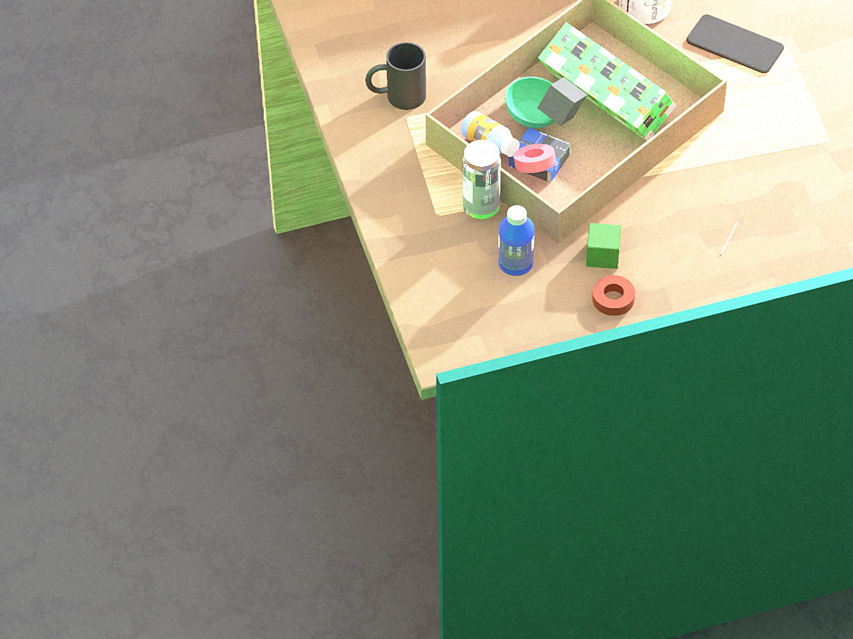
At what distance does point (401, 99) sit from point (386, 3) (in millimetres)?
248

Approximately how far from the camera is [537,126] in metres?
4.503

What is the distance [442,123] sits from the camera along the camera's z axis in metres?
4.531

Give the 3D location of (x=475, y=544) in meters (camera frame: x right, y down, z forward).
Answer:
(0.078, 0.358, 4.369)

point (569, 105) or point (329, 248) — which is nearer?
point (569, 105)

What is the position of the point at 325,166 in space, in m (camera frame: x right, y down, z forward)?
(-0.192, -0.292, 5.255)

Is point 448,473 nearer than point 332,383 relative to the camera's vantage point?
Yes

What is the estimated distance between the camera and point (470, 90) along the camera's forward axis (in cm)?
453.6

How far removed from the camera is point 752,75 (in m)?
4.628

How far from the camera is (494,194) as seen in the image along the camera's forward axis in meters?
4.399

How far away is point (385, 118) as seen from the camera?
4.579m

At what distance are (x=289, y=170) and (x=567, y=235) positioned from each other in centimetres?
96.0

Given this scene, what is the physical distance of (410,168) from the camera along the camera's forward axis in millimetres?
4510

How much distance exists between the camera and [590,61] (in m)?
4.535

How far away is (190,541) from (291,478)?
8.78 inches

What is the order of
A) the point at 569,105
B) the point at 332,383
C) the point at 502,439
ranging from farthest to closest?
the point at 332,383 > the point at 569,105 > the point at 502,439

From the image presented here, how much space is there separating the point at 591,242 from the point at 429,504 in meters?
0.816

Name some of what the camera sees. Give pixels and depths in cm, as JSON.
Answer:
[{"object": "block", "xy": [561, 101], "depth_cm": 446.1}, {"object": "cube", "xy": [603, 246], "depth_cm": 434.0}]
